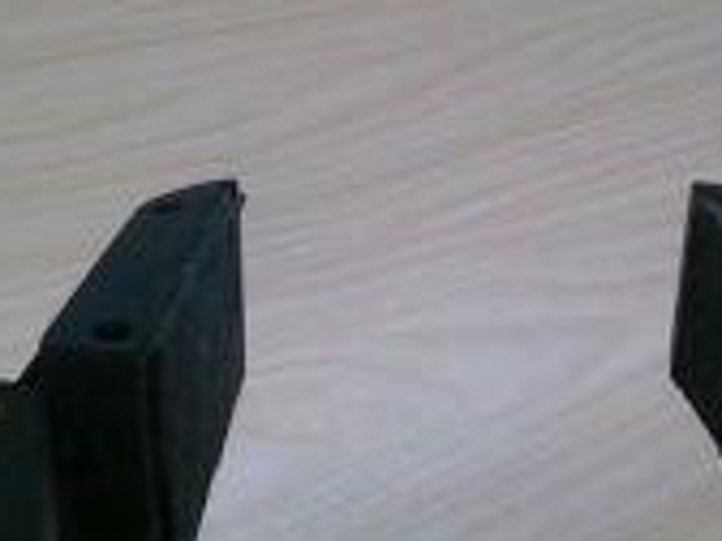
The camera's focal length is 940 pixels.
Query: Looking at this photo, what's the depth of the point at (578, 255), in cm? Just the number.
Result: 29.0
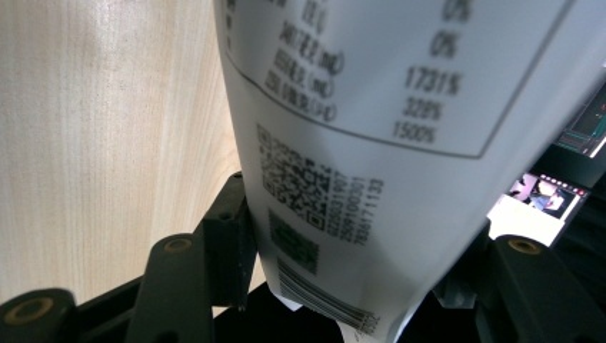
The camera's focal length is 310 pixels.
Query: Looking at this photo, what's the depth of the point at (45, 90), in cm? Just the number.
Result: 13.5
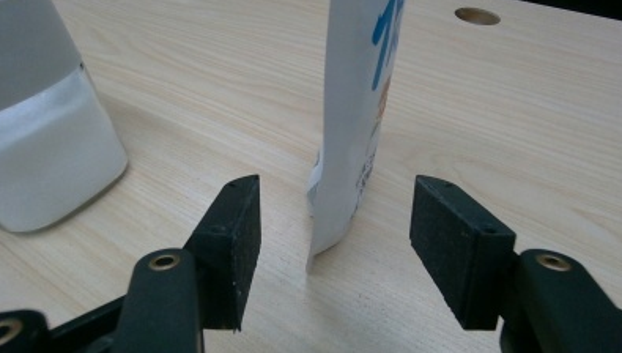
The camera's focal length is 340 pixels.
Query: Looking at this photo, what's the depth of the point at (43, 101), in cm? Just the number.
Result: 14.3
